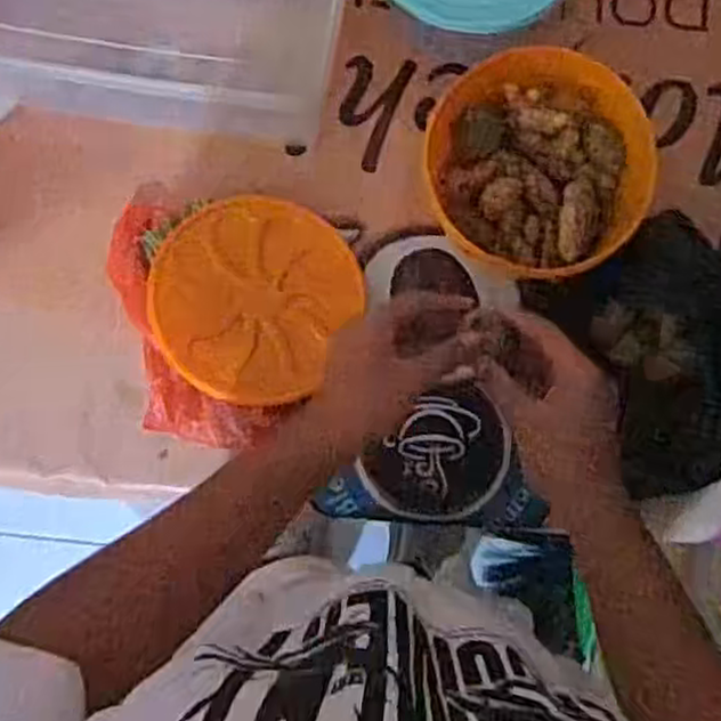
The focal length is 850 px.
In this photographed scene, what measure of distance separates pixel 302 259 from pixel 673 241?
0.337 meters

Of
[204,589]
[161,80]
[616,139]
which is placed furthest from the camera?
[161,80]

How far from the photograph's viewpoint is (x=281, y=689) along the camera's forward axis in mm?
337

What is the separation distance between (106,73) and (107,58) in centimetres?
1.4

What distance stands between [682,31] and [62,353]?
0.682 m

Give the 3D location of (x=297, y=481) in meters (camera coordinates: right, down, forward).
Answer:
(-0.043, 0.082, 0.579)

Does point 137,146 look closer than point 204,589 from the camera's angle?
No

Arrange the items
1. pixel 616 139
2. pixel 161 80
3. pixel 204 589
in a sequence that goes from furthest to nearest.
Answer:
pixel 161 80
pixel 616 139
pixel 204 589

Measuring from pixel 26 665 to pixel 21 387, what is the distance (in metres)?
0.461

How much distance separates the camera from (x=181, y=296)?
2.478 ft

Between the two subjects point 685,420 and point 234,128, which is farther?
point 234,128

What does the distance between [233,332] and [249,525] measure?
9.79 inches

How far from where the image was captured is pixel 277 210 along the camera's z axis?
0.801m

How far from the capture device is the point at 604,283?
30.22 inches

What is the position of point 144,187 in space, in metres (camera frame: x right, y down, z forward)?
(-0.207, -0.166, 0.820)

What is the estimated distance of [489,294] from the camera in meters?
0.805

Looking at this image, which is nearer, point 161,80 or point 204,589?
point 204,589

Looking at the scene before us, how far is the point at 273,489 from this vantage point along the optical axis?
1.875ft

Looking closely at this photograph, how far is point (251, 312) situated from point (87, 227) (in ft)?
0.632

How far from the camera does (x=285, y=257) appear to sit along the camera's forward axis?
0.787m

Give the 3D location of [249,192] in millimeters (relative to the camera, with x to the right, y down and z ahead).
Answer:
(-105, -160, 808)

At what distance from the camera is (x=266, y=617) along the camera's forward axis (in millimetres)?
494

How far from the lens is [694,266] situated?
2.472 feet
